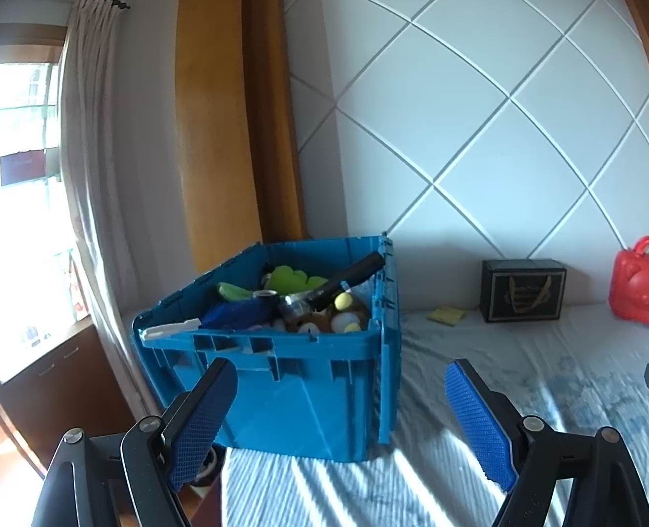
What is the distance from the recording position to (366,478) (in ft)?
1.347

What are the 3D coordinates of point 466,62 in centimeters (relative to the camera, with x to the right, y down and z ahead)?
(45.4, -67.6, 74.7)

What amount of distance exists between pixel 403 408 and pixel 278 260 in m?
0.577

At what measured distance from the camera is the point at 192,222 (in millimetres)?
1011

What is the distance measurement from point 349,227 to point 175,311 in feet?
2.178

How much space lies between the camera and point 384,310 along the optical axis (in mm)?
372

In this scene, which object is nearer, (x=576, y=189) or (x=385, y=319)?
(x=385, y=319)

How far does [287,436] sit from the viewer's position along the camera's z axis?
1.470 ft

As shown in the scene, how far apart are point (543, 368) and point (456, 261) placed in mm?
474

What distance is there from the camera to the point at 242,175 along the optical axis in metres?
0.906

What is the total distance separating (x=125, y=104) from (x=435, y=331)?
176.8cm

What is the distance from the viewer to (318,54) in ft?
2.864

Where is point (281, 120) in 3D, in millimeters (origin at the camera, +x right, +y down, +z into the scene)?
(-140, -453, 870)

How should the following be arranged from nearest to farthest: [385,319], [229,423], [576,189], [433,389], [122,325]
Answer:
[385,319] < [229,423] < [433,389] < [576,189] < [122,325]

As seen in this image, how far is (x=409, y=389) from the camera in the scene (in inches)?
24.83

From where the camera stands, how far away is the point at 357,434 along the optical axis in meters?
0.415

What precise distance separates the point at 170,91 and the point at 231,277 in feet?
3.364

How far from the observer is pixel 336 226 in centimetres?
103.5

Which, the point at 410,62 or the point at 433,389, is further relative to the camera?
the point at 410,62

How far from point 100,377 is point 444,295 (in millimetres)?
1610

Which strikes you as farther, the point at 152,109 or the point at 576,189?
the point at 152,109

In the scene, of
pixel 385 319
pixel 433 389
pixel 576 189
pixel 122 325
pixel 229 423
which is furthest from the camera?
pixel 122 325

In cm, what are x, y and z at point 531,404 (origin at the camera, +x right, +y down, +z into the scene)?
(44.2, 29.9, 48.1)
